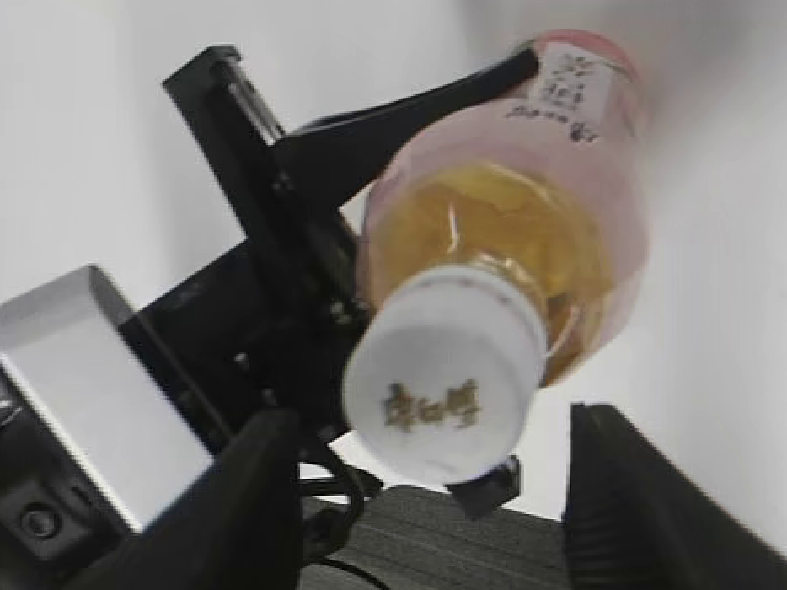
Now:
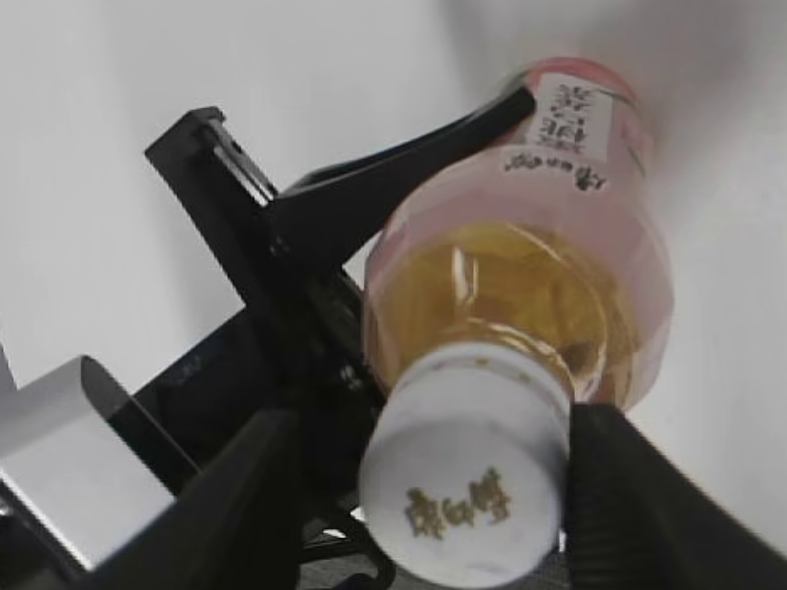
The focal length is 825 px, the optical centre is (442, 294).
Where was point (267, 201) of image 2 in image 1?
[274, 140]
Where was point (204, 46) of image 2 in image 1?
out of view
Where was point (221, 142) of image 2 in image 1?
[236, 80]
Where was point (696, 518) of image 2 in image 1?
on the gripper
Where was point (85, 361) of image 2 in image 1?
[91, 270]
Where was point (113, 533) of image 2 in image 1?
[111, 432]
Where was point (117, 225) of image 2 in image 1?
[107, 172]
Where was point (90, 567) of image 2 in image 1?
[85, 462]
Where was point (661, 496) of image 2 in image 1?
on the gripper
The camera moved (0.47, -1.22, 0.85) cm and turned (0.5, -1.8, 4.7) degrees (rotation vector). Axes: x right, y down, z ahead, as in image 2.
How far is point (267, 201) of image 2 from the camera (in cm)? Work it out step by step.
Same point in image 1: (274, 140)
Lens distortion: small
Corrected for the turn = (274, 140) rotated by (-0.5, 1.8, -4.7) degrees = (289, 161)
Parallax in y = 161 - 201 = -40 px
Pixels from centre = 161 - 294 = -133 px
Depth = (focal length × move down - pixels from centre × move ahead) / parallax = (825 × (-1.22) - (-133) × 0.85) / (-40) = (-1006.5 - (-113.05)) / (-40) = -893.45 / (-40) = 22.3 cm
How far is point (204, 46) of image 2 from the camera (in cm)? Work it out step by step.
Same point in image 1: out of view, so can't triangulate
Depth by eye ≈ 44.5 cm
